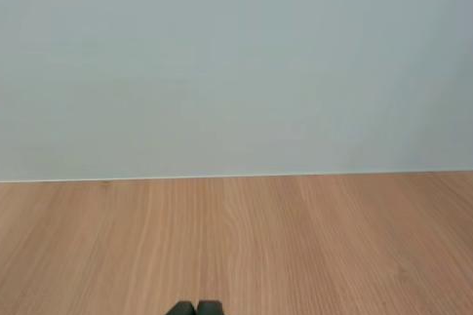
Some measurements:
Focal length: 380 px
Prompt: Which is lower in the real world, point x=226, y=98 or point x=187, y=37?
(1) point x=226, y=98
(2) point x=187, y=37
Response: 1

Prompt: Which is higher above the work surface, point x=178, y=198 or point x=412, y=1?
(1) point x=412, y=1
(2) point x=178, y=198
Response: 1

